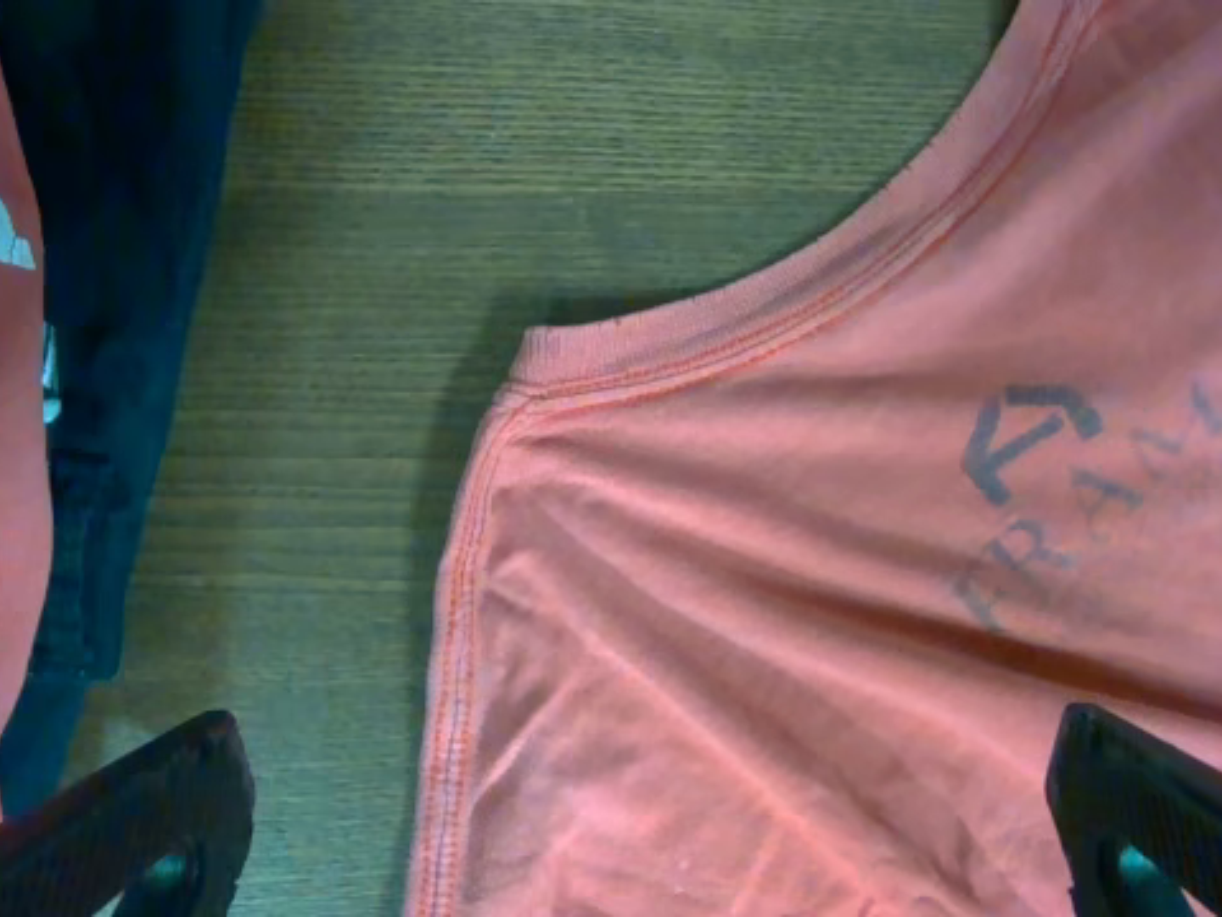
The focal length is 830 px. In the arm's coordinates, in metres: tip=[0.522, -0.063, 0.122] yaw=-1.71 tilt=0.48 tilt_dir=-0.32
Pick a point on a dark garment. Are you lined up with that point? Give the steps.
Dark garment: pixel (120, 64)
Spot straight below the gripper: (605, 593)
Gap right in the picture: about -0.103 m
Gap up in the picture: about 0.115 m
Picture right, in the arm's axes = (cos(yaw), sin(yaw)) = (cos(-1.71), sin(-1.71)) = (-0.139, -0.990)
Picture up, in the arm's axes = (-sin(yaw), cos(yaw)) = (0.990, -0.139)
Move = gap right * picture right + gap up * picture up = -0.103 * (-0.139, -0.990) + 0.115 * (0.990, -0.139) = (0.128, 0.086) m
Goal = tip + move = (0.522, -0.063) + (0.128, 0.086) = (0.650, 0.023) m
Distance to move = sqrt(0.128^2 + 0.086^2) = 0.154 m
Lined up (within 0.02 m)? 0.154 >= 0.02, so no
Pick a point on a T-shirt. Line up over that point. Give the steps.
T-shirt: pixel (1024, 462)
Spot straight below the gripper: (605, 593)
Gap right in the picture: about 0.118 m
Gap up in the picture: about 0.037 m
Picture right, in the arm's axes = (cos(yaw), sin(yaw)) = (cos(-1.71), sin(-1.71)) = (-0.139, -0.990)
Picture up, in the arm's axes = (-sin(yaw), cos(yaw)) = (0.990, -0.139)
Move = gap right * picture right + gap up * picture up = 0.118 * (-0.139, -0.990) + 0.037 * (0.990, -0.139) = (0.020, -0.122) m
Goal = tip + move = (0.522, -0.063) + (0.020, -0.122) = (0.542, -0.185) m
Distance to move = sqrt(0.020^2 + (-0.122)^2) = 0.124 m
Lined up before moving (within 0.02 m)? 0.124 >= 0.02, so no
